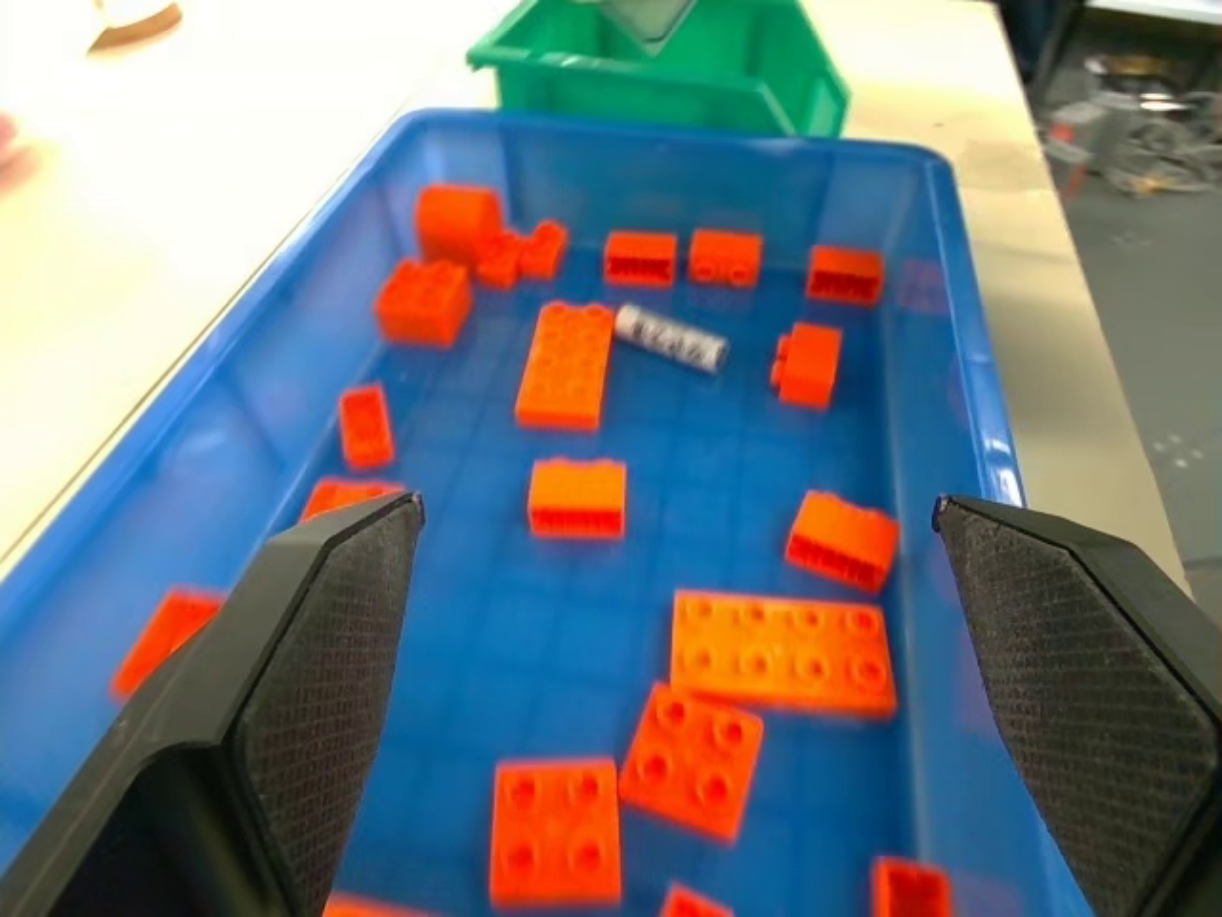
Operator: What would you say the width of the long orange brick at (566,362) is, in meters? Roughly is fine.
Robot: 0.03 meters
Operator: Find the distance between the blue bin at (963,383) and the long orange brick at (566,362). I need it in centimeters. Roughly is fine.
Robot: 14 centimeters
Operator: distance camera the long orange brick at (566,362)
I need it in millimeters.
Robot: 289 millimeters
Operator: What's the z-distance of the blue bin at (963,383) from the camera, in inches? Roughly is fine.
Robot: 8 inches
